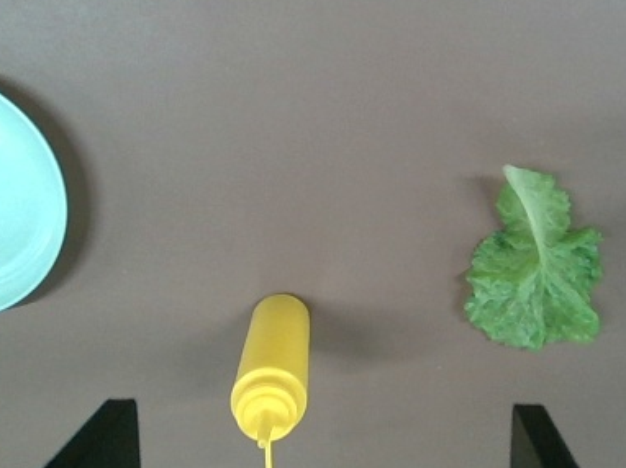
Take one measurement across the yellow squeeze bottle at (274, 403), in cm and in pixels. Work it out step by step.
Physical size ~ 4.7 cm
Edges: (231, 394), (303, 410)
Apparent size = sqrt((303 - 231)**2 + (410 - 394)**2) = 74 px
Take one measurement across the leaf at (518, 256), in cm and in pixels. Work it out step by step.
Physical size ~ 10.5 cm
Edges: (473, 254), (599, 261)
Apparent size = sqrt((599 - 473)**2 + (261 - 254)**2) = 126 px
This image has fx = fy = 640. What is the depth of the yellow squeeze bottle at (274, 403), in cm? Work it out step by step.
Distance = focal length * physical size / apparent size = 640 * 4.7 / 74 = 40.6 cm
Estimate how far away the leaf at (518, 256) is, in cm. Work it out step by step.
Distance = focal length * physical size / apparent size = 640 * 10.5 / 126 = 53.3 cm
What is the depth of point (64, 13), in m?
0.47
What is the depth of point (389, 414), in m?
0.56
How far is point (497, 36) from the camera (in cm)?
48.1
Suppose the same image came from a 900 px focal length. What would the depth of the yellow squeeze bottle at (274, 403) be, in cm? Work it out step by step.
Distance = focal length * physical size / apparent size = 900 * 4.7 / 74 = 57.2 cm
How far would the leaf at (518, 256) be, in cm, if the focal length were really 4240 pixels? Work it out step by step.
Distance = focal length * physical size / apparent size = 4240 * 10.5 / 126 = 353.3 cm
